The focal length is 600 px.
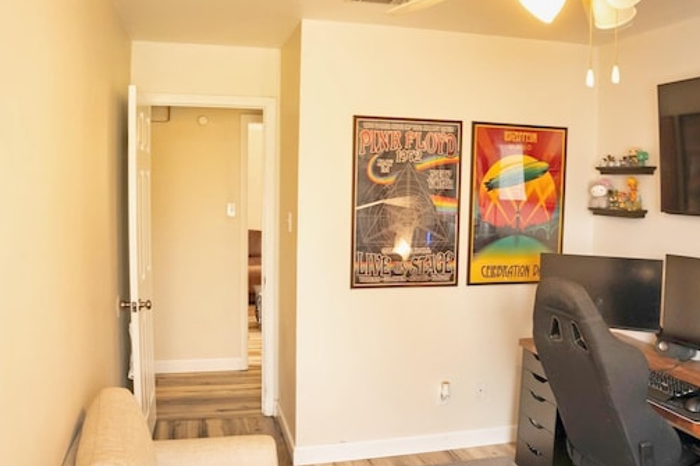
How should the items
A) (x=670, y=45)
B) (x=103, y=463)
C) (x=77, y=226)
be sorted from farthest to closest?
(x=670, y=45)
(x=77, y=226)
(x=103, y=463)

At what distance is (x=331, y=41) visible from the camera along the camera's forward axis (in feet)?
10.8

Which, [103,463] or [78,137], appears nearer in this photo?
[103,463]

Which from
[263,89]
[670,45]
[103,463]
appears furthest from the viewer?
[263,89]

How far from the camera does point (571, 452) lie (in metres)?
2.62

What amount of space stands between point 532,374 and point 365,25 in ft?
7.00

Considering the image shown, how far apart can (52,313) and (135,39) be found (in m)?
2.40

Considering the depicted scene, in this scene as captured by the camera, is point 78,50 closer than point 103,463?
No

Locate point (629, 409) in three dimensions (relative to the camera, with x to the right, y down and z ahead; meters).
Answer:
(1.01, 0.64, 2.17)

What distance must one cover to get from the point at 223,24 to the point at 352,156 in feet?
3.32

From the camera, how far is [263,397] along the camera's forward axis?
13.6ft

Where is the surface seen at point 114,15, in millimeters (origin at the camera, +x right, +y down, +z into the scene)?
(-1182, -1091, 3034)

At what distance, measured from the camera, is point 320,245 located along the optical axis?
3.37m

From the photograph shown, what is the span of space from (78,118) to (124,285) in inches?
55.7

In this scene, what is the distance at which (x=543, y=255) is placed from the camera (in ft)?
11.0

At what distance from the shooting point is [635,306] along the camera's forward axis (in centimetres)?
305

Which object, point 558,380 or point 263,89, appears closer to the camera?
point 558,380

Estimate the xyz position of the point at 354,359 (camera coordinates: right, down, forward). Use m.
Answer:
(0.02, 0.73, 3.47)

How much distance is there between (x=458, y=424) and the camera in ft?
12.1

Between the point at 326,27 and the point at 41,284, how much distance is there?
2184mm

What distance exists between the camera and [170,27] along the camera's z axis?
11.1ft

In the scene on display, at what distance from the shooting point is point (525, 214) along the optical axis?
3686 millimetres

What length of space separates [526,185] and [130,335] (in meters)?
2.48
